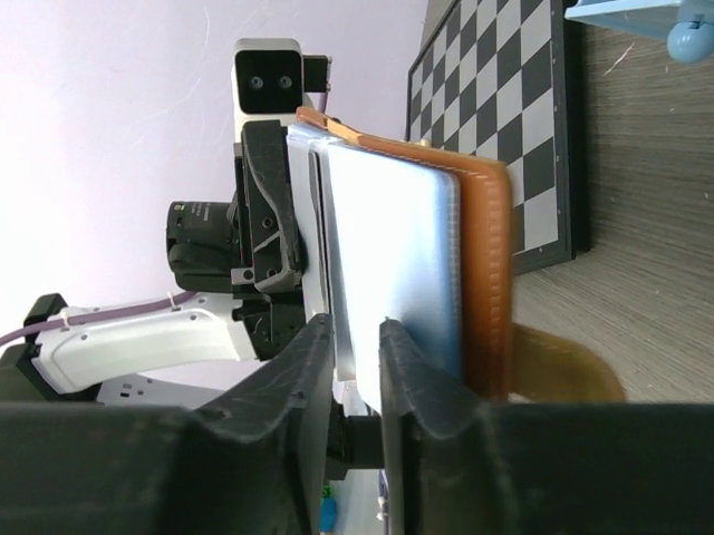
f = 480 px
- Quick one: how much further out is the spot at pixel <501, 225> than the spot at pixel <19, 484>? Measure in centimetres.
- 7.6 cm farther.
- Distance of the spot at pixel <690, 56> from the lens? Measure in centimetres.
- Depth: 19.9 cm.
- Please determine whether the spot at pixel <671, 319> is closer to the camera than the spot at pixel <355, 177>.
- No.
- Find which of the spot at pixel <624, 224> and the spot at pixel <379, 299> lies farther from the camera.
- My answer is the spot at pixel <624, 224>.
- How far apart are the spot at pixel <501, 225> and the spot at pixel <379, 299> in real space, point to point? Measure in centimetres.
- About 5.2 cm, straight-line.
